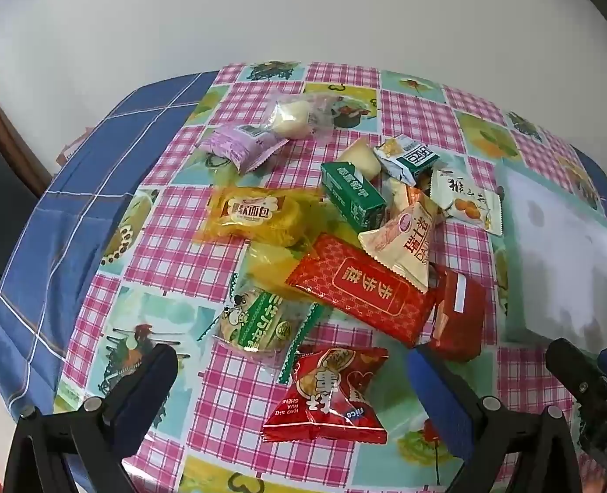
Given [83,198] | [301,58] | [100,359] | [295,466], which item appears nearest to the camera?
[295,466]

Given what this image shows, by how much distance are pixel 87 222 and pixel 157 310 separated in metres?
0.194

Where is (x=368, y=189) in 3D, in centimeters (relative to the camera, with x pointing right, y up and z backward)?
(5.4, 4.8, -21.9)

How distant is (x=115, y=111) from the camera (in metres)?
0.456

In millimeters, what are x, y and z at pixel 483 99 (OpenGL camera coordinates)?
(355, 297, -384)

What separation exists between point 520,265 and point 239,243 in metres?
0.267

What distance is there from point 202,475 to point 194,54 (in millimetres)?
692

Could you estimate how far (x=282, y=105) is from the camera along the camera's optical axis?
0.287 meters

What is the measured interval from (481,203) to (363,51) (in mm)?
355

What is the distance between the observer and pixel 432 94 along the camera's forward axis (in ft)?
1.228

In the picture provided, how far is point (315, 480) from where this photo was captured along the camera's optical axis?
135 mm

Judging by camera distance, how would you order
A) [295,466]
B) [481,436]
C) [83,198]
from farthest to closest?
[83,198] → [295,466] → [481,436]

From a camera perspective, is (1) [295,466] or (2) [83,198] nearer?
(1) [295,466]

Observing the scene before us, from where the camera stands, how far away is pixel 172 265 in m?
0.237

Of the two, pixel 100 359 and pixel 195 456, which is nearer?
pixel 195 456

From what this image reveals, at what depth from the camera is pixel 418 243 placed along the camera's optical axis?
19.2 centimetres

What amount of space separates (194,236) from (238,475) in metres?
0.219

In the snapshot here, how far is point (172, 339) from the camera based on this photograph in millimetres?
199

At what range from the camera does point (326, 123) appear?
294mm

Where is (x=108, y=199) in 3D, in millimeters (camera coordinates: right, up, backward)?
(-263, 70, -294)

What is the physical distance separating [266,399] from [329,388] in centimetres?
6.1

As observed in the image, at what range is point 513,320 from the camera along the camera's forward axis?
0.598ft

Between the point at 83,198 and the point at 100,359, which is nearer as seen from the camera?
the point at 100,359
